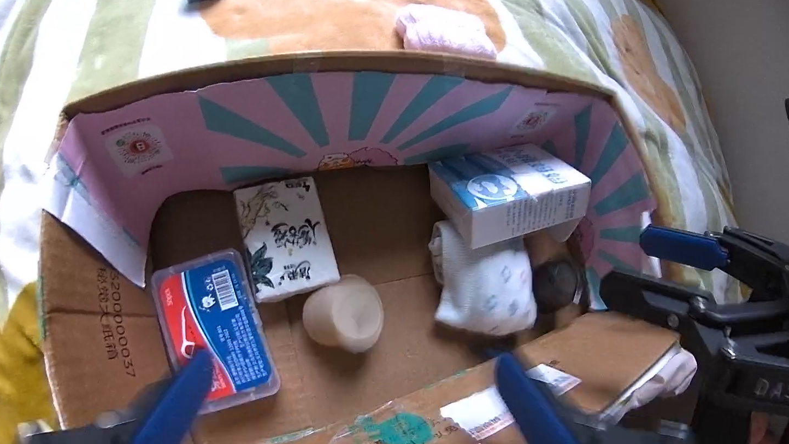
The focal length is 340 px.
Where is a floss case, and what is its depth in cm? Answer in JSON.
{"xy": [216, 324], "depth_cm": 16.2}
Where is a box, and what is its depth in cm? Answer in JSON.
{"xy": [99, 335], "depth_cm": 10.9}
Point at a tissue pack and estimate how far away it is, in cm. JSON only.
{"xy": [287, 242], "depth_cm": 18.6}
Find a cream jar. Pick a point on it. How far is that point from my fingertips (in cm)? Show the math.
Where the fingertips would meet: at (355, 347), depth: about 13.1 cm
Cream jar: at (343, 314), depth: about 17.8 cm
Forward = object depth - fingertip depth = 17.8 - 13.1 = 4.7 cm
Right of the fingertips: about -0.7 cm
Down from the fingertips: about -0.5 cm
Distance = sqrt(forward^2 + right^2 + down^2) = sqrt(4.7^2 + (-0.7)^2 + (-0.5)^2) = 4.8 cm
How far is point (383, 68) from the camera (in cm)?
13.4
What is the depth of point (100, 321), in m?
0.11
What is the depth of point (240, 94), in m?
0.13
